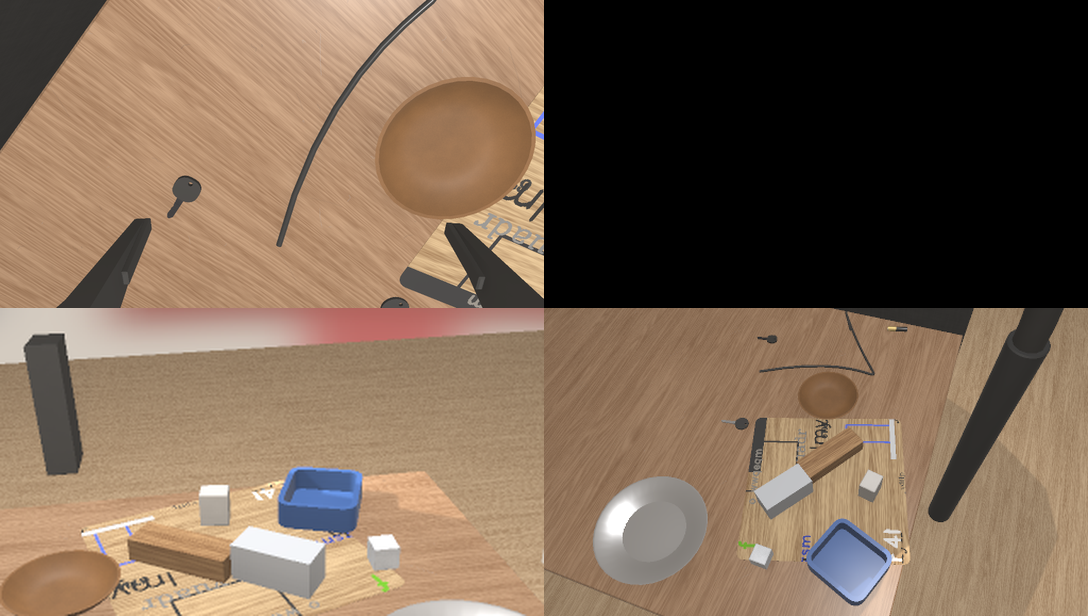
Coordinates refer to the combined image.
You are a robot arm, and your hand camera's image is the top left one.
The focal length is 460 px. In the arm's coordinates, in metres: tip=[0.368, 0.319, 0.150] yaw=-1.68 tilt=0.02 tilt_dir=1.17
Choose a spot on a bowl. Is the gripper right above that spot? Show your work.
Bowl: pixel (455, 148)
Where the gripper would land: (289, 62)
Gap right in the picture: about 0.138 m
Gap up in the picture: about -0.066 m
Picture right, in the arm's axes = (cos(yaw), sin(yaw)) = (cos(-1.68), sin(-1.68)) = (-0.109, -0.994)
Picture up, in the arm's axes = (-sin(yaw), cos(yaw)) = (0.994, -0.109)
Move = gap right * picture right + gap up * picture up = 0.138 * (-0.109, -0.994) + (-0.066) * (0.994, -0.109) = (-0.081, -0.130) m
Target = tip + move = (0.368, 0.319) + (-0.081, -0.130) = (0.287, 0.189) m
Length of the move = sqrt((-0.081)^2 + (-0.130)^2) = 0.153 m
Lined up (within 0.02 m)? 0.153 >= 0.02, so no
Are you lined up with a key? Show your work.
Key: pixel (184, 192)
Where the gripper would land: (289, 62)
Gap right in the picture: about -0.088 m
Gap up in the picture: about -0.117 m
Picture right, in the arm's axes = (cos(yaw), sin(yaw)) = (cos(-1.68), sin(-1.68)) = (-0.109, -0.994)
Picture up, in the arm's axes = (-sin(yaw), cos(yaw)) = (0.994, -0.109)
Move = gap right * picture right + gap up * picture up = -0.088 * (-0.109, -0.994) + (-0.117) * (0.994, -0.109) = (-0.107, 0.100) m
Target = tip + move = (0.368, 0.319) + (-0.107, 0.100) = (0.261, 0.419) m
Length of the move = sqrt((-0.107)^2 + 0.100^2) = 0.146 m
Lined up (within 0.02 m)? 0.146 >= 0.02, so no
